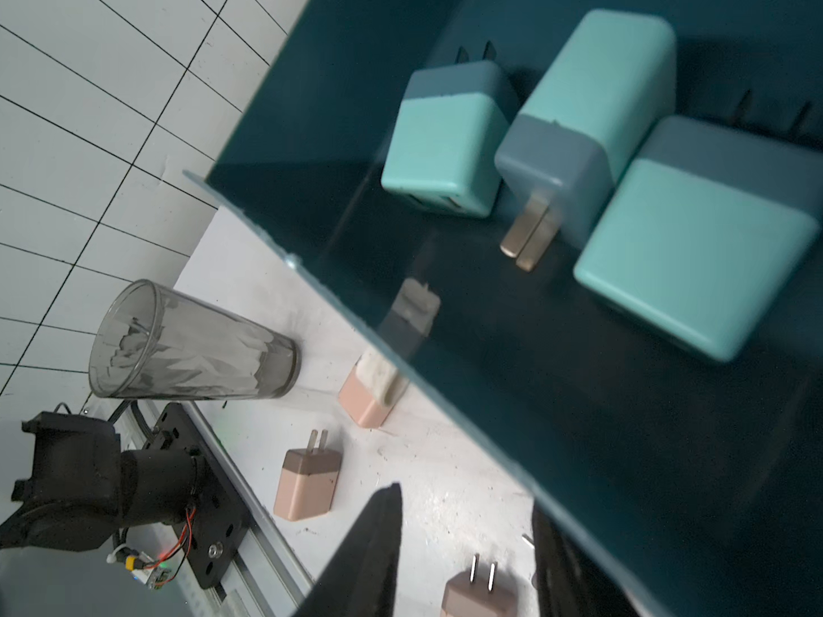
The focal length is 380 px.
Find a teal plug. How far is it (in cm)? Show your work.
Position in the image: (723, 201)
Edge pixels: (654, 326), (759, 136)
Apparent span = √((759 − 654)² + (326 − 136)²) = 217 px
Real span ≈ 4.6 cm
Depth = focal length × real span / apparent span = 380 × 4.6 / 217 = 8.1 cm
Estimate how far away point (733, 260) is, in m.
0.081
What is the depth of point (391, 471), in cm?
30.3
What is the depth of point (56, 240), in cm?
48.0
